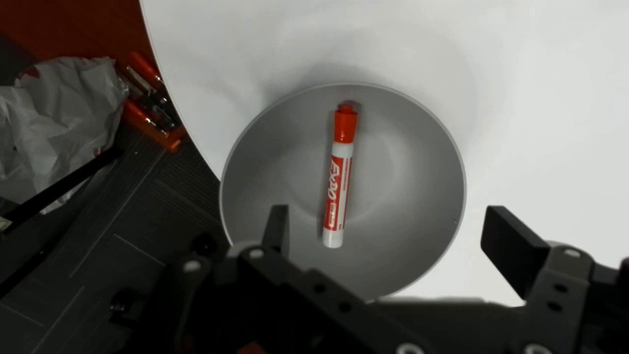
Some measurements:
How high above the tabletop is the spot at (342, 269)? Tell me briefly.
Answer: The spot at (342, 269) is 4cm above the tabletop.
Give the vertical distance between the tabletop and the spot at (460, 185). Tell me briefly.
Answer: Measured up from the tabletop, the spot at (460, 185) is at 7cm.
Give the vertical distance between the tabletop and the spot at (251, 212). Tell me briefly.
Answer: Measured up from the tabletop, the spot at (251, 212) is at 5cm.
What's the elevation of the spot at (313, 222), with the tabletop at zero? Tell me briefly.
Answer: Relative to the tabletop, the height of the spot at (313, 222) is 2cm.
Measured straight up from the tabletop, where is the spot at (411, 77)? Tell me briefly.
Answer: Relative to the tabletop, the height of the spot at (411, 77) is 0cm.
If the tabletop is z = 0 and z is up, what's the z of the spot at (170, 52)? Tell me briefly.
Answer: Measured up from the tabletop, the spot at (170, 52) is at 0cm.
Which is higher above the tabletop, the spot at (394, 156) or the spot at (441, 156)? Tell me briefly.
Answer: The one that's higher is the spot at (441, 156).
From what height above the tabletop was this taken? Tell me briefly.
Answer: The lens's height over the tabletop is 30cm.
